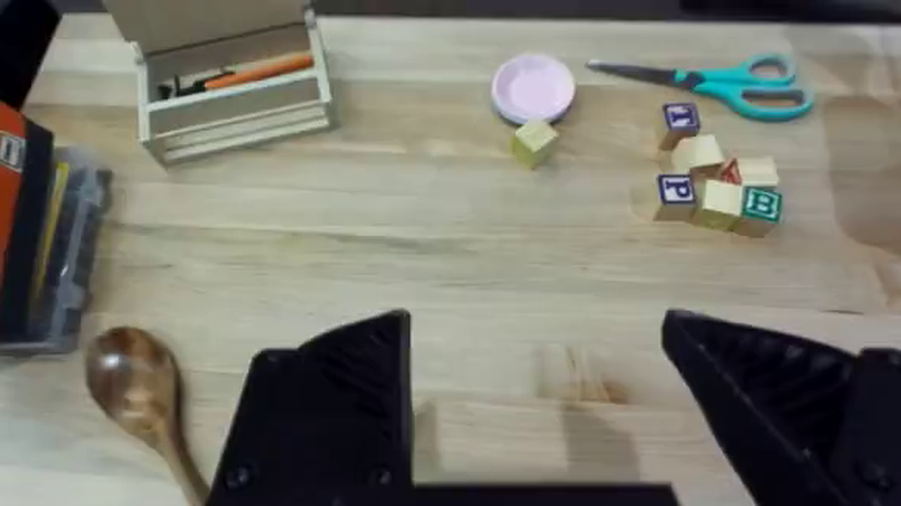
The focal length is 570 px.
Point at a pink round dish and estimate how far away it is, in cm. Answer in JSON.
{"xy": [532, 83], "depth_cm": 57.1}
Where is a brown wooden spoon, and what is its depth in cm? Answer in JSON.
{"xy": [131, 370], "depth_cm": 45.9}
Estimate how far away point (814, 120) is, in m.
0.54
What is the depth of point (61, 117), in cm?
60.9
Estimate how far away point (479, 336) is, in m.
0.48
